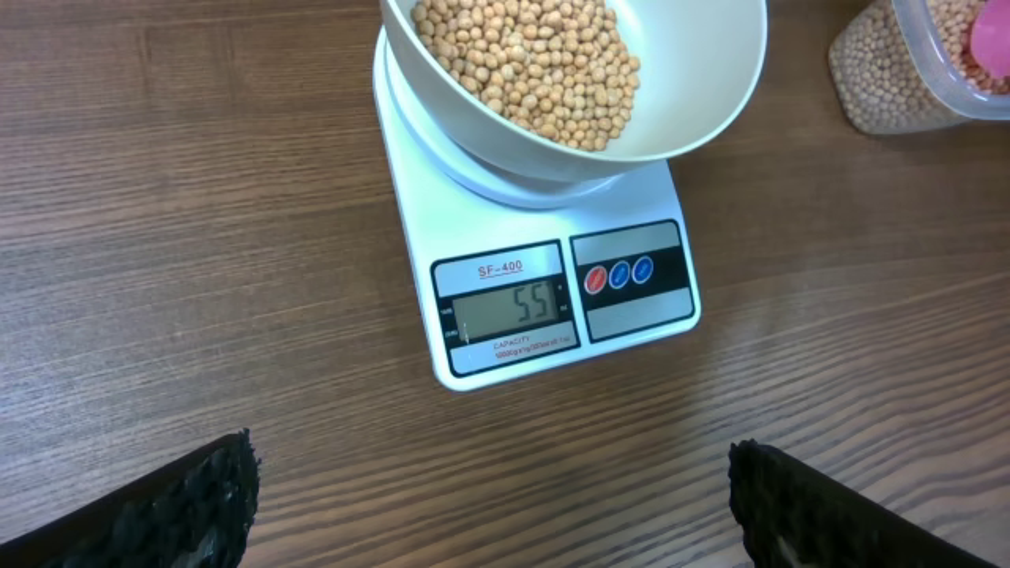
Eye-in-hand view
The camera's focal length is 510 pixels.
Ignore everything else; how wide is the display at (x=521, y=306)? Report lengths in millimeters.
19 millimeters
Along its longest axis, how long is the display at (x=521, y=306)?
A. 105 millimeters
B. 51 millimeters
B
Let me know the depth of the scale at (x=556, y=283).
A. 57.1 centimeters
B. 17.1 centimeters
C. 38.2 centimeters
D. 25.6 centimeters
D
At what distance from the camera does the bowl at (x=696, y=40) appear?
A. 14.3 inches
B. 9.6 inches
B
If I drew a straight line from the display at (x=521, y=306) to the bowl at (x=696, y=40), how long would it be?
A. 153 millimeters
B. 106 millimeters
A
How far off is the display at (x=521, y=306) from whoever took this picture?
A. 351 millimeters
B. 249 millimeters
B
